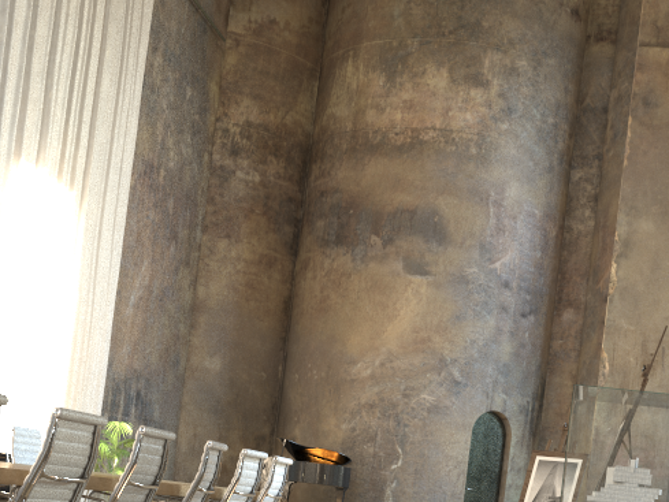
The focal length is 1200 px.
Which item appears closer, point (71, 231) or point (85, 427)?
point (85, 427)

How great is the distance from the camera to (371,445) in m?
20.9

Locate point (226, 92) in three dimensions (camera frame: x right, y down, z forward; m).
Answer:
(-1.98, -2.86, 23.13)

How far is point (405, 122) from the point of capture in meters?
22.0

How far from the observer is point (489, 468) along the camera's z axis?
69.8 feet

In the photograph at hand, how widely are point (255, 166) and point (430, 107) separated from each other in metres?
3.51

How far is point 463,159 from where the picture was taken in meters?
21.7

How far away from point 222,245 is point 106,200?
16.6ft

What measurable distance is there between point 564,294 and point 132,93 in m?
8.95

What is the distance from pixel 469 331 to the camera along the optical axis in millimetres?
21226

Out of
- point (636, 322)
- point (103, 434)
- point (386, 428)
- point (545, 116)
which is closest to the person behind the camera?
point (636, 322)

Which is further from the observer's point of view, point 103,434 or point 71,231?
point 103,434

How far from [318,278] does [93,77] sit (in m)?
6.60

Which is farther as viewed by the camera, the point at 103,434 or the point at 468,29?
the point at 468,29

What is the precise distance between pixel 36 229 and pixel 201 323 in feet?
23.0

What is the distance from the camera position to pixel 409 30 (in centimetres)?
2240

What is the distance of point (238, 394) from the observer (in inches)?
884

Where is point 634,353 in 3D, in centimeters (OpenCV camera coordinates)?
(350, 118, 1400)

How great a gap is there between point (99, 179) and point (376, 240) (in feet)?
19.2

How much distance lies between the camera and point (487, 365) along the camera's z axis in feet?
69.7

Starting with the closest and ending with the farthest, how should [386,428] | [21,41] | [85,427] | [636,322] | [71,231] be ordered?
[85,427] < [636,322] < [21,41] < [71,231] < [386,428]

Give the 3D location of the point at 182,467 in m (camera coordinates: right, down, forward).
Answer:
(-2.79, 3.92, 21.76)

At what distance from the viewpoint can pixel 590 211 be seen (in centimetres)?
2298
